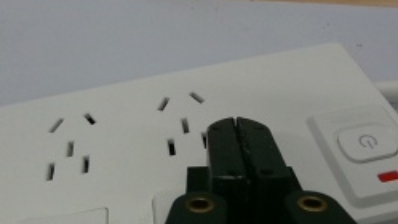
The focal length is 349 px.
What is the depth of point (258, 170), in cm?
7.6
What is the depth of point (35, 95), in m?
0.193
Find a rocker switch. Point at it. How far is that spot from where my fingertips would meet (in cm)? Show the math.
Where the fingertips would meet: at (233, 146), depth ≈ 11.2 cm
Rocker switch: at (370, 149), depth ≈ 11.2 cm
Forward = object depth − fingertip depth = 11.2 − 11.2 = 0.0 cm
Right of the fingertips ≈ 4.4 cm
Down from the fingertips ≈ 0.1 cm
Straight-line distance = √(forward² + right² + down²) = √(0.0² + 4.4² + 0.1²) = 4.4 cm
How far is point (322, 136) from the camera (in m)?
0.119
